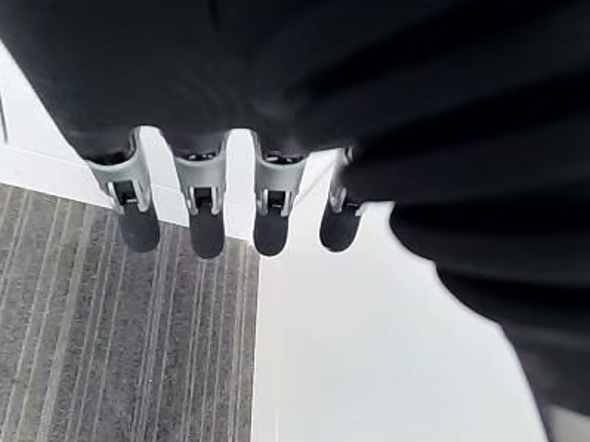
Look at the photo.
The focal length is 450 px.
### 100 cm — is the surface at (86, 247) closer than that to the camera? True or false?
true

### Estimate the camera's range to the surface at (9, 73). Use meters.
approx. 0.443 m

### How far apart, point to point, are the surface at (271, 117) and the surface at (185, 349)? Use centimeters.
approx. 59.3 cm

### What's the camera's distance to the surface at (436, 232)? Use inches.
approx. 3.2 in

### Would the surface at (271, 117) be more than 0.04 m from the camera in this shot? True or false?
true

